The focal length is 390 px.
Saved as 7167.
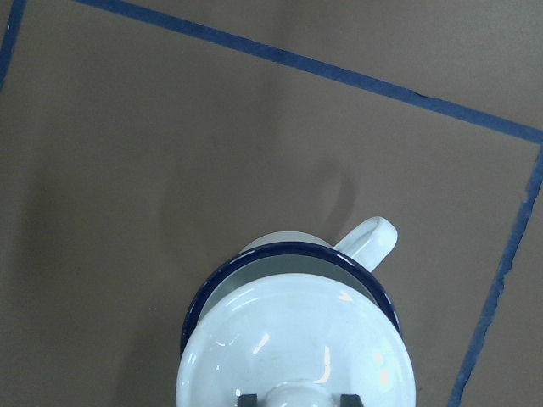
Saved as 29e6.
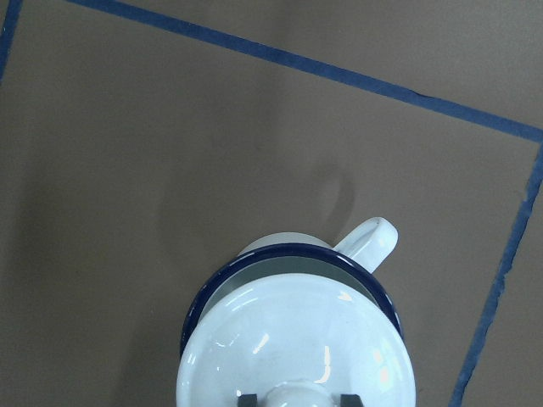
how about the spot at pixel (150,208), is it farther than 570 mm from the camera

Nope.

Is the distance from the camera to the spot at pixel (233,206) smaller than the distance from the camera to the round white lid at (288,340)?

Nope.

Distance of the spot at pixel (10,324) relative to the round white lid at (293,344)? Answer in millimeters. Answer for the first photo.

254 mm.

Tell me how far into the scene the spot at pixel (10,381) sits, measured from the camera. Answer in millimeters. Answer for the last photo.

290 mm.

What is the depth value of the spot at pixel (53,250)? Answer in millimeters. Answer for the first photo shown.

288 mm.

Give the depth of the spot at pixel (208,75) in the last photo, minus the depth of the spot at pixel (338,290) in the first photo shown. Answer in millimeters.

131 mm.

